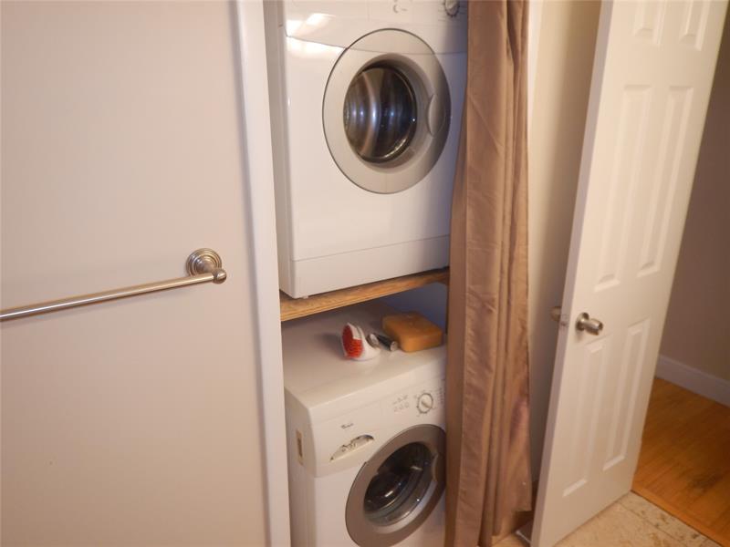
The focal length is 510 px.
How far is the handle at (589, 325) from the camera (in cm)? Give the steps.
Edges: (576, 318), (601, 332)
Real size ≈ 9.0 cm
Size in pixels = √((601 - 576)² + (332 - 318)²) = 29 px
Distance from the camera = focal length · real size / size in pixels = 510 · 9.0 / 29 = 158.3 cm
